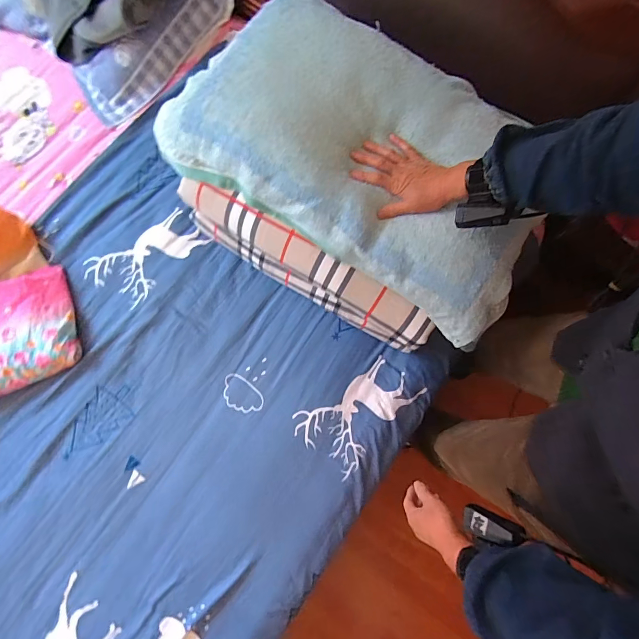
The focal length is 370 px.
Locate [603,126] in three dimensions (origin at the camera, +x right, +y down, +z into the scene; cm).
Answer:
(30.5, -20.8, 39.6)

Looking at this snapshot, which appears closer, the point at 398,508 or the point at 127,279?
the point at 127,279

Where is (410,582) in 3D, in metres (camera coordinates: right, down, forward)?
(0.309, 0.893, 1.302)

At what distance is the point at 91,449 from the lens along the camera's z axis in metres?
0.818

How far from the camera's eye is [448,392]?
44.13 inches

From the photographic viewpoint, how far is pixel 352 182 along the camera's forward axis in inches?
24.44

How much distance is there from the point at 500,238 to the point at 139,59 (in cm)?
99.2

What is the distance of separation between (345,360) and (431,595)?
3.250 ft

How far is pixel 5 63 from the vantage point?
1014 mm

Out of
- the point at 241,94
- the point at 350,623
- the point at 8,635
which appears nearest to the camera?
the point at 241,94

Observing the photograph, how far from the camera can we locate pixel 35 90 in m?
0.986

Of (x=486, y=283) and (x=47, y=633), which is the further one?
(x=47, y=633)

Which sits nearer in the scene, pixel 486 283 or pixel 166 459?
pixel 486 283

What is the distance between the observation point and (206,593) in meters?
0.773

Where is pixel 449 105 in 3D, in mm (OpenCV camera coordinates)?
(220, -364, 623)

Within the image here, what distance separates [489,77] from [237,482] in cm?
103.0

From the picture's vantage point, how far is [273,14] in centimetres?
63.1

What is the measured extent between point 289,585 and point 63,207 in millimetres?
1004

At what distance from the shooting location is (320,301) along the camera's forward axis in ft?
2.666

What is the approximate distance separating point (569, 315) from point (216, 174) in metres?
0.697

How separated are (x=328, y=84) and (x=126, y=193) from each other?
596 mm

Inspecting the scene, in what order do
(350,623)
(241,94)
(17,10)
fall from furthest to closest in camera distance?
(350,623) → (17,10) → (241,94)

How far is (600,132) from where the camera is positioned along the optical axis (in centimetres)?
39.6
